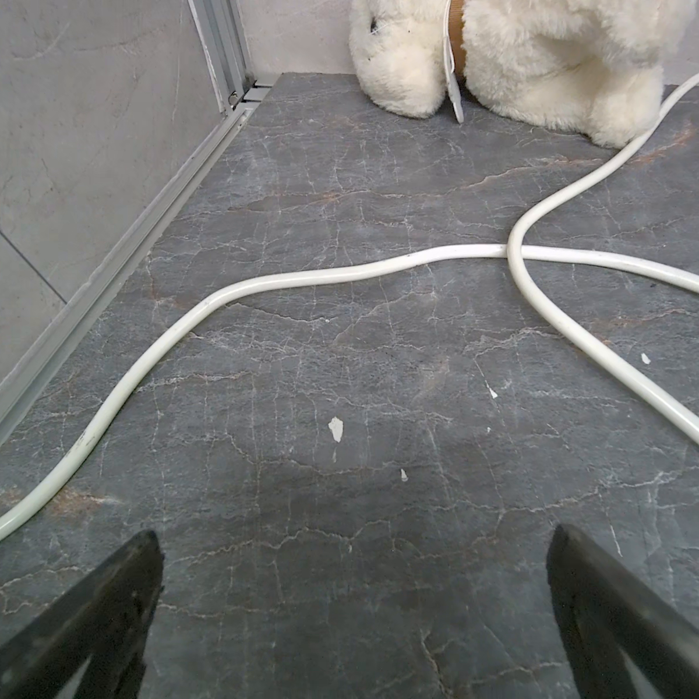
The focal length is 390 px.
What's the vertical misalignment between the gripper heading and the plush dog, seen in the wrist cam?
Up by 4.8 inches
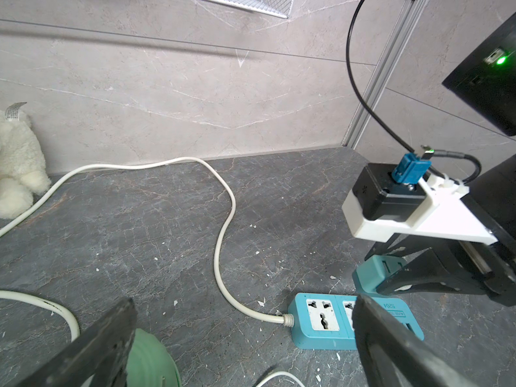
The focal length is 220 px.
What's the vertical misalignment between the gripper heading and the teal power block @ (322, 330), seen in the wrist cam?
Down by 6.6 inches
